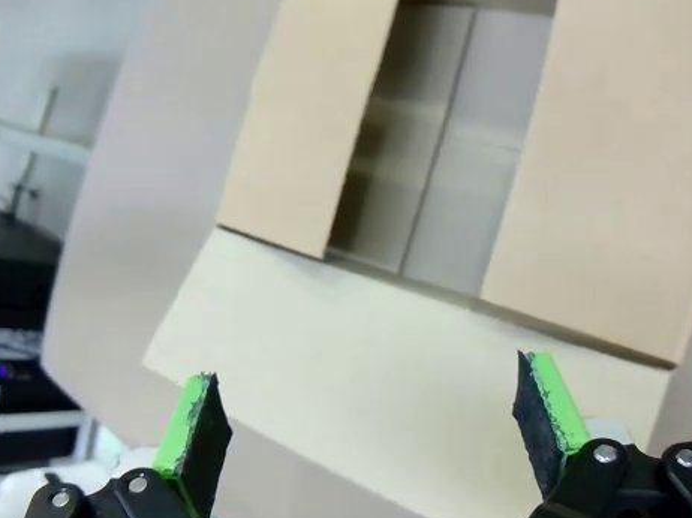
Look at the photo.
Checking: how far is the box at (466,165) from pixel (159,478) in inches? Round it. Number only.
15
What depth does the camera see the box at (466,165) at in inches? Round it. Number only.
17
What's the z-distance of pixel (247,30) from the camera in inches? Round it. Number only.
23
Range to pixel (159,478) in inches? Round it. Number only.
4
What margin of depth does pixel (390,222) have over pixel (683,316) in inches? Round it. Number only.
8
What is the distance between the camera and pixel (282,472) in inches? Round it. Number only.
19
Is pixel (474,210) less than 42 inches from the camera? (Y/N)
Y.
